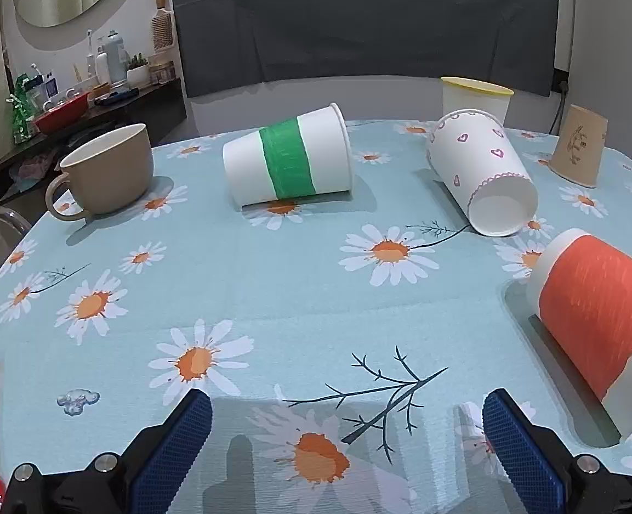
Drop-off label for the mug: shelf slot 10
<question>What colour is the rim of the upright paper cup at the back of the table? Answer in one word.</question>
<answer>Yellow</answer>
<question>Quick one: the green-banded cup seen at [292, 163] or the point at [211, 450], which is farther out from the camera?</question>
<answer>the green-banded cup seen at [292, 163]</answer>
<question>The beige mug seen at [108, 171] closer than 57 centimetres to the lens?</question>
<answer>yes</answer>
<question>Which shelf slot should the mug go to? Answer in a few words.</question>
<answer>Shelf slot 10</answer>
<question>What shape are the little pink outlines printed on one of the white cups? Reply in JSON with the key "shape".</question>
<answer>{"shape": "heart"}</answer>
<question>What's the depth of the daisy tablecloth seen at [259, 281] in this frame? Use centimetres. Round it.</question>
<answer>20 centimetres</answer>
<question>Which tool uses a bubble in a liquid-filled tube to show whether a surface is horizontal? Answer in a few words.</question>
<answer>A spirit level</answer>
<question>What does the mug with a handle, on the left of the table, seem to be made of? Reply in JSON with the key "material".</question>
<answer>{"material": "ceramic"}</answer>
